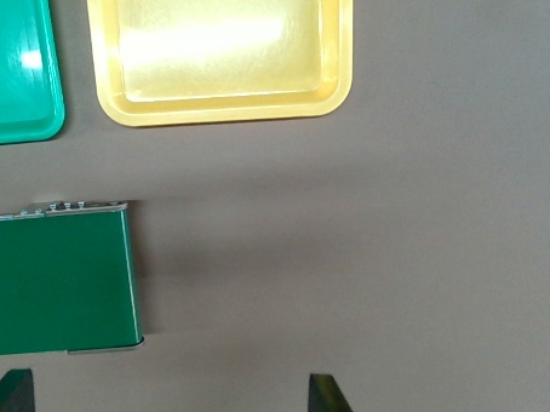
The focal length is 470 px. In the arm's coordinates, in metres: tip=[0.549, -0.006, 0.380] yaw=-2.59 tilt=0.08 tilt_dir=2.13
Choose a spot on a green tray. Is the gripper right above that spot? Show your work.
Green tray: at (32, 281)
Going straight down, the gripper lands at: (193, 199)
Offset right in the picture ≈ -0.170 m
Offset up in the picture ≈ -0.073 m
Picture right, in the arm's axes = (cos(yaw), sin(yaw)) = (cos(-2.59), sin(-2.59)) = (-0.852, -0.524)
Picture up, in the arm's axes = (-sin(yaw), cos(yaw)) = (0.524, -0.852)
Move = offset right · picture right + offset up · picture up = -0.170 · (-0.852, -0.524) + (-0.073) · (0.524, -0.852) = (0.107, 0.151) m
Goal = tip + move = (0.549, -0.006) + (0.107, 0.151) = (0.656, 0.145) m
Distance to move = √(0.107² + 0.151²) = 0.185 m
Lined up (within 0.02 m)? 0.185 ≥ 0.02, so no
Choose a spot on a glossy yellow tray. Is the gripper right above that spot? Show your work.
Glossy yellow tray: at (221, 18)
Going straight down, the gripper lands at: (193, 199)
Offset right in the picture ≈ 0.033 m
Offset up in the picture ≈ 0.195 m
Picture right, in the arm's axes = (cos(yaw), sin(yaw)) = (cos(-2.59), sin(-2.59)) = (-0.852, -0.524)
Picture up, in the arm's axes = (-sin(yaw), cos(yaw)) = (0.524, -0.852)
Move = offset right · picture right + offset up · picture up = 0.033 · (-0.852, -0.524) + 0.195 · (0.524, -0.852) = (0.074, -0.183) m
Goal = tip + move = (0.549, -0.006) + (0.074, -0.183) = (0.623, -0.189) m
Distance to move = √(0.074² + (-0.183)²) = 0.197 m
Lined up (within 0.02 m)? 0.197 ≥ 0.02, so no
